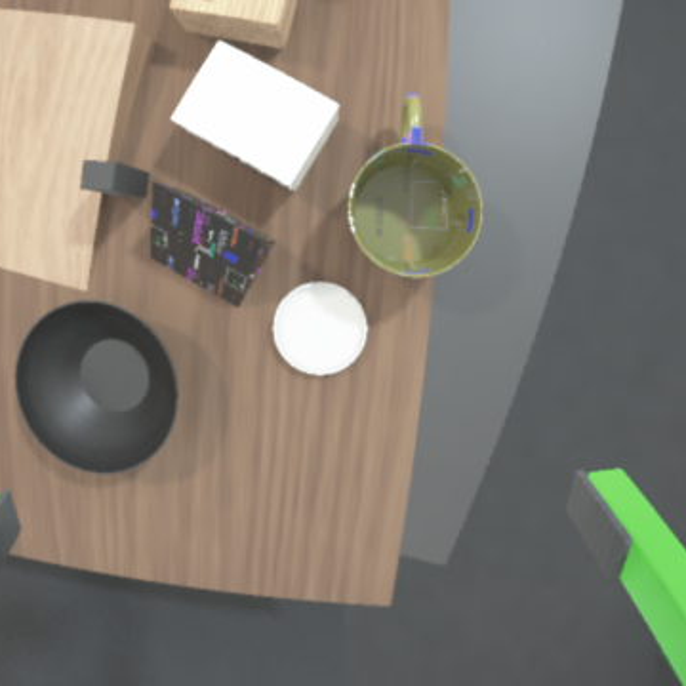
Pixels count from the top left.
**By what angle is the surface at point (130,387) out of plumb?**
90 degrees

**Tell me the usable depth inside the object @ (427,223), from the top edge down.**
2.8 in

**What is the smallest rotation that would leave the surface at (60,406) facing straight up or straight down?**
48 degrees

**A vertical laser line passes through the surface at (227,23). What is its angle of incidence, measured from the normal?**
89 degrees

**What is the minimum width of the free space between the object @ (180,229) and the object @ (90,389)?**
2.0 in

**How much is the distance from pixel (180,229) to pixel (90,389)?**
6.6 in

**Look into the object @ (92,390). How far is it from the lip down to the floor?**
1.9 in

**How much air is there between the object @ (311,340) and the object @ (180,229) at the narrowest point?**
1.1 in

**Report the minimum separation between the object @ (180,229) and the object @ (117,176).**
1.0 in

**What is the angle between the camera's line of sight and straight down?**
10 degrees

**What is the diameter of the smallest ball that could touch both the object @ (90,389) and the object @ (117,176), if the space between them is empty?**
3.1 in

